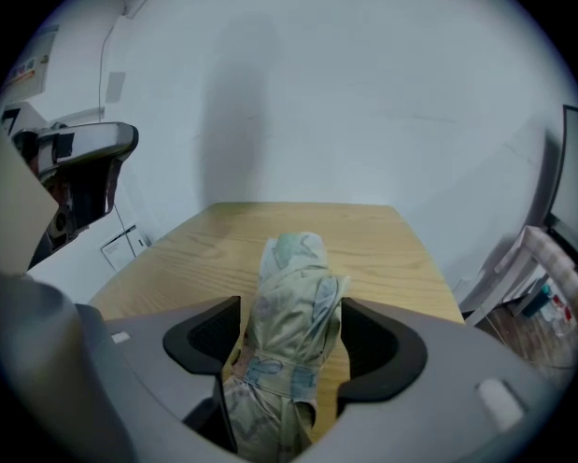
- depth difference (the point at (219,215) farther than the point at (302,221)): 3.7 inches.
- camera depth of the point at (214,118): 13.3 inches.
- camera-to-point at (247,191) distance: 17.9 inches.
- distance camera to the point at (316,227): 11.3 inches.
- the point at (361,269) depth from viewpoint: 7.2 inches.
